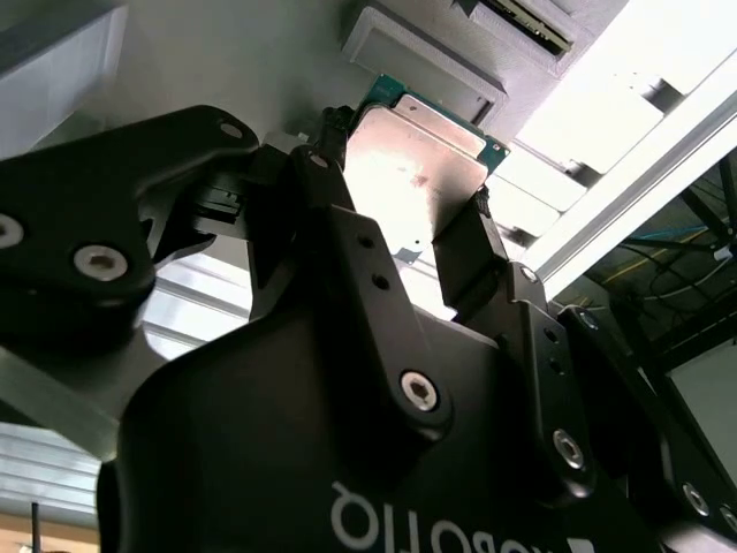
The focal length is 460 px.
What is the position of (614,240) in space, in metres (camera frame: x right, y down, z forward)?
(0.120, -0.017, 0.219)

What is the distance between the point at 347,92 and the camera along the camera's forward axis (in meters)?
0.17

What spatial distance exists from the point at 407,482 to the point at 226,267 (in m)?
0.19

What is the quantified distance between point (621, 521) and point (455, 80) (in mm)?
134

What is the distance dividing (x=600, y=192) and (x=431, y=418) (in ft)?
0.58

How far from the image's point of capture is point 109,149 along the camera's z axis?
8.5cm

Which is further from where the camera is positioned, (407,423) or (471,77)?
(471,77)

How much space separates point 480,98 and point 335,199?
85 millimetres

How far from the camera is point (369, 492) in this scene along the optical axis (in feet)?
0.20

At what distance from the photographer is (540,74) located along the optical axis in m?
0.16

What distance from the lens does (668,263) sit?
4.211ft

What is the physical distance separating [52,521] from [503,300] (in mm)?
1048

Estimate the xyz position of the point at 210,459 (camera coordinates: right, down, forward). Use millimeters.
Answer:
(-19, 23, 56)

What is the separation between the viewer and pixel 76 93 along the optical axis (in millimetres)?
142

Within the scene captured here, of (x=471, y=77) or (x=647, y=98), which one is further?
(x=647, y=98)

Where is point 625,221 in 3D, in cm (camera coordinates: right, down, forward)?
(12.2, -2.5, 21.3)

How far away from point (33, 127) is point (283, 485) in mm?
122

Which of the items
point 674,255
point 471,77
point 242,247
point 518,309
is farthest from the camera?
point 674,255

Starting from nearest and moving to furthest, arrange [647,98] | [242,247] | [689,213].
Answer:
1. [647,98]
2. [242,247]
3. [689,213]

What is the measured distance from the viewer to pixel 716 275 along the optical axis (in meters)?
1.32

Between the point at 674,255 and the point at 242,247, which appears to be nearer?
the point at 242,247

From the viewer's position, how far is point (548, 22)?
13.3cm

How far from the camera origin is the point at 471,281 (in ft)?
0.46
